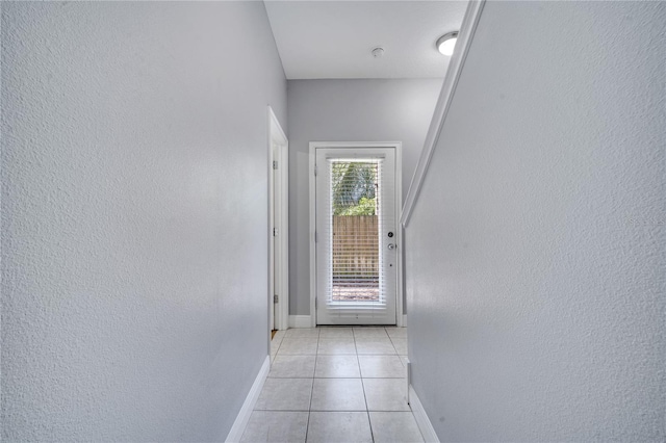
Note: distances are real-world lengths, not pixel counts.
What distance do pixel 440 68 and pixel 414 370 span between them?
2811 millimetres

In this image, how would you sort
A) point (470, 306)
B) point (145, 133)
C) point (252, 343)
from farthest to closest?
point (252, 343)
point (470, 306)
point (145, 133)

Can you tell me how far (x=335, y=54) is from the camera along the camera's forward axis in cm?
296

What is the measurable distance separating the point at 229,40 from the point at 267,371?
2.06 meters

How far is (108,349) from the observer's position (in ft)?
2.29

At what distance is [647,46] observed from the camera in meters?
0.44

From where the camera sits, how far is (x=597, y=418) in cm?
52

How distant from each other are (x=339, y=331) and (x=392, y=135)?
82.1 inches

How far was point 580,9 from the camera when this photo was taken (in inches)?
21.9

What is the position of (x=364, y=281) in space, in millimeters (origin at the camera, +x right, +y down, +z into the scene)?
(335, 631, 3426)

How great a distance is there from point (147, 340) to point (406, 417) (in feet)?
4.88

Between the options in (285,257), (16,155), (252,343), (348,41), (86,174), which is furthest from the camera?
(285,257)

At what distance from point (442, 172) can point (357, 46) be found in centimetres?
211

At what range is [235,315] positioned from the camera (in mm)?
1582

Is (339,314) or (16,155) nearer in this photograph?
(16,155)

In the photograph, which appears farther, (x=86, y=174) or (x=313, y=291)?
(x=313, y=291)

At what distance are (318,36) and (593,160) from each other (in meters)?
2.65

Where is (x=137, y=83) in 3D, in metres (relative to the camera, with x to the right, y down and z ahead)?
(-0.49, -0.34, 0.81)

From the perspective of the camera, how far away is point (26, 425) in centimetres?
52

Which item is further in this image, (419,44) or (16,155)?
(419,44)

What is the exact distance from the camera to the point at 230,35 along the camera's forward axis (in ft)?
5.09

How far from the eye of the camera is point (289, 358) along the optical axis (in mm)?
2584

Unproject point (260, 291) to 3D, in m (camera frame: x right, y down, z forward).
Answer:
(-0.47, 0.46, 2.13)
